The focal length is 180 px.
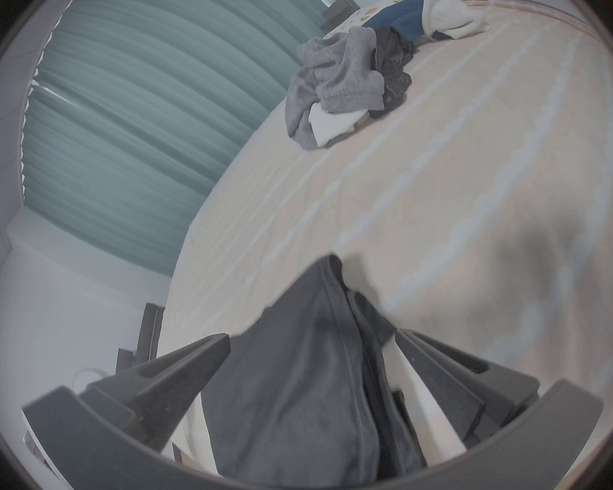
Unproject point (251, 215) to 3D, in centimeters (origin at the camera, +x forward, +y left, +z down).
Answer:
(38.7, 12.2, -6.6)

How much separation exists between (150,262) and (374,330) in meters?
2.73

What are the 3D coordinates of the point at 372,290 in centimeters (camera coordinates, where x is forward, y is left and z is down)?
(13.9, -5.3, 3.7)

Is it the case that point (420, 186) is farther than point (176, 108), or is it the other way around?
point (176, 108)

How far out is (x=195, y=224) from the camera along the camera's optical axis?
1117 millimetres

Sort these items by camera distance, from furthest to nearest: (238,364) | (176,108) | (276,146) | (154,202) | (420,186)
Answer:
(154,202) → (176,108) → (276,146) → (238,364) → (420,186)

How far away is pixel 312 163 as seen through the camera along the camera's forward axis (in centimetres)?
28.6

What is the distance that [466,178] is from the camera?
0.11m

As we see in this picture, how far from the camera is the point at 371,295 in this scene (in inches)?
5.44

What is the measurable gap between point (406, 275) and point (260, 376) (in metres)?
0.18

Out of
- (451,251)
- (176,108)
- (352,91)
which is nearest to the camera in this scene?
(451,251)

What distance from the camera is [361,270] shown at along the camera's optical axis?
153mm

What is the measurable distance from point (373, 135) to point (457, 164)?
0.12 meters

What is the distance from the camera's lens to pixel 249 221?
0.38 m

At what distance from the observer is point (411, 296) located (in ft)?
0.38

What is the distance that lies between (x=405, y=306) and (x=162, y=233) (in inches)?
90.25

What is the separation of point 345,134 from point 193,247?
0.88 metres

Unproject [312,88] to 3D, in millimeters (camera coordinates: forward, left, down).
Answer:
(254, -10, -273)

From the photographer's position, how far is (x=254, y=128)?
1.24 m

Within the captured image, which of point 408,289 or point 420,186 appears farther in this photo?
point 420,186

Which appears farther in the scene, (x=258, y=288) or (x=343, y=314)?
(x=258, y=288)

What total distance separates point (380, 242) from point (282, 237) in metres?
0.15

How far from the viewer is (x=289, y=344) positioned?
15.9 cm
